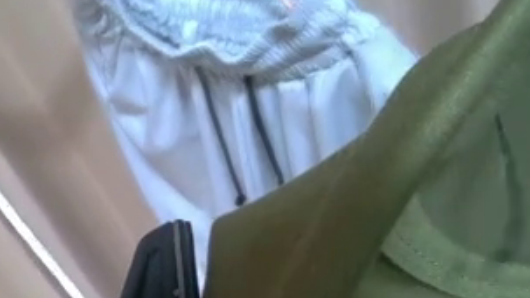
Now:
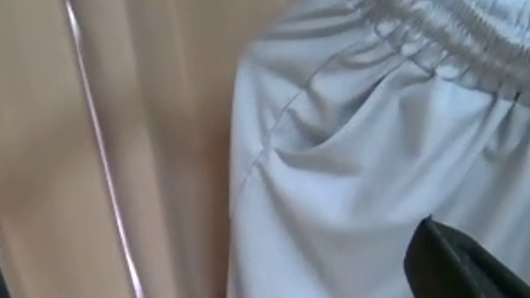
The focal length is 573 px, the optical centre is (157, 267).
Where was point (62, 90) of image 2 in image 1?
out of view
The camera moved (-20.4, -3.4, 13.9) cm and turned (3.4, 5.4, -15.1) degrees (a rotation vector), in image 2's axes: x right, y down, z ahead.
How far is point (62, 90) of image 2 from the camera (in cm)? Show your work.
In image 1: out of view, so can't triangulate
Depth ≈ 46.2 cm
